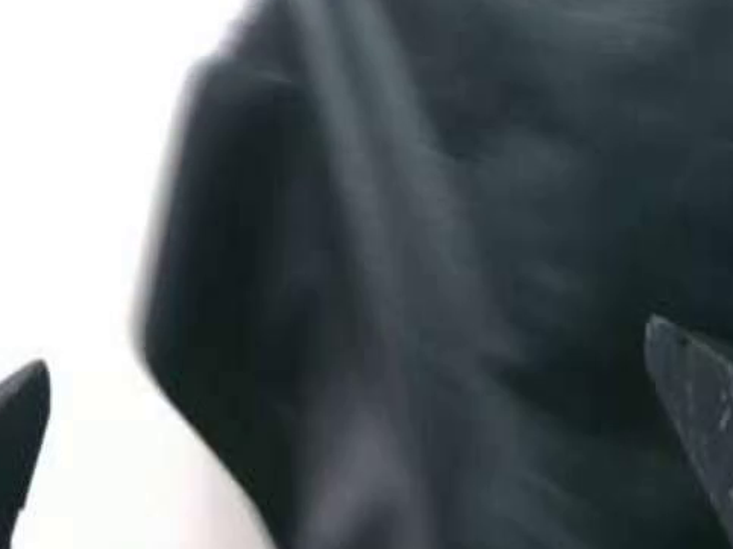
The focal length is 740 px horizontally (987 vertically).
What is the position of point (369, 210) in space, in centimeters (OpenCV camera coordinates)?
(0.0, -1.4, 22.2)

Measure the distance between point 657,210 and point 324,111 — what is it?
99mm

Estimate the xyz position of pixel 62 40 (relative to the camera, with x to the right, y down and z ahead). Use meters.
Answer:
(-0.152, -0.088, 0.354)

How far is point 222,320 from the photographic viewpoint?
0.26 meters

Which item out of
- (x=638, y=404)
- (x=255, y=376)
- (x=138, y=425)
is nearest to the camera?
(x=638, y=404)

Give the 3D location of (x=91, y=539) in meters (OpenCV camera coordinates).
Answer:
(-0.141, 0.102, 0.360)

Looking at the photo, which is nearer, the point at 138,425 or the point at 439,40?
the point at 439,40

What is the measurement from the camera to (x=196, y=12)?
1.012 feet

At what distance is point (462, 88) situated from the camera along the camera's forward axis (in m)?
0.21

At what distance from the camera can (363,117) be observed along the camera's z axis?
0.22m

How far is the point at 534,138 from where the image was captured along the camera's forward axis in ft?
0.65

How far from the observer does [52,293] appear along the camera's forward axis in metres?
0.36

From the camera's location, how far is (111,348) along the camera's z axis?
0.34 meters

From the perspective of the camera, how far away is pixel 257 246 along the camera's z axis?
0.25 metres

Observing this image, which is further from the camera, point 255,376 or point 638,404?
point 255,376

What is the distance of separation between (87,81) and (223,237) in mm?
133

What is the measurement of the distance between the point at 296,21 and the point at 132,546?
0.705ft

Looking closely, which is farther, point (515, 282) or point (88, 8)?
point (88, 8)

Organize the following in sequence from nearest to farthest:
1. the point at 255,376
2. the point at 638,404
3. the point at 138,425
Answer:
the point at 638,404 < the point at 255,376 < the point at 138,425

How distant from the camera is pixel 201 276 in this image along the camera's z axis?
0.26 m

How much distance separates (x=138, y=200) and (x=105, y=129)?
0.03 meters

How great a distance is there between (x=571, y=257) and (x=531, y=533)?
0.06 m

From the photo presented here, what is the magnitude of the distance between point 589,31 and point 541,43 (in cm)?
1.2
